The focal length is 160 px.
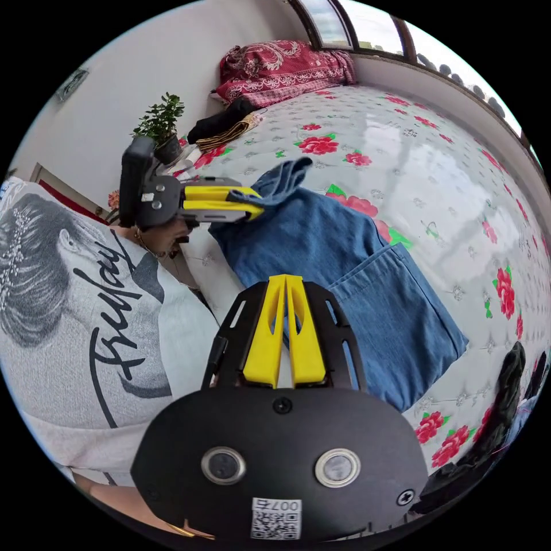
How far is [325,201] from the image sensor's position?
292mm

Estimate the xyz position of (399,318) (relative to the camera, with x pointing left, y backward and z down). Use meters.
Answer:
(-0.200, -0.217, 0.059)

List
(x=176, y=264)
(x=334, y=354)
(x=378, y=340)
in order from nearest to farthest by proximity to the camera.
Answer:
(x=334, y=354) → (x=378, y=340) → (x=176, y=264)

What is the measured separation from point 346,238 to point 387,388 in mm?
268

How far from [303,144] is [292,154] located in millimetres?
75

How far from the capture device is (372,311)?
0.24 meters

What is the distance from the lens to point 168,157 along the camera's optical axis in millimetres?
698

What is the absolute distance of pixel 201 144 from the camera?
592 mm

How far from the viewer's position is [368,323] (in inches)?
9.21

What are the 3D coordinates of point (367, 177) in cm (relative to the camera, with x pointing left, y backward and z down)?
(-23.5, -33.2, -27.2)

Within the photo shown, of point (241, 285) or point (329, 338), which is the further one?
point (241, 285)

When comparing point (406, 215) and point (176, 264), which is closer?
point (406, 215)

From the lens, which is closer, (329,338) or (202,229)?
(329,338)

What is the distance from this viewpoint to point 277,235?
31.8 cm

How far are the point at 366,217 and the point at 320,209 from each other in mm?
91

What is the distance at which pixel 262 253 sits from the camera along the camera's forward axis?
319mm

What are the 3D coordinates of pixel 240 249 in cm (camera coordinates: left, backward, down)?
(7.9, -33.3, -6.9)

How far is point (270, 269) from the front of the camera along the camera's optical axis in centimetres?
30.5

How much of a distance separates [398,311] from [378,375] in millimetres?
108

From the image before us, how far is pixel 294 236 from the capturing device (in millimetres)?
305

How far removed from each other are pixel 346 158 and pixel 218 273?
484mm

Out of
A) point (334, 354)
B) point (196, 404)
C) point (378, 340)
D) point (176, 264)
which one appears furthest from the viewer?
point (176, 264)
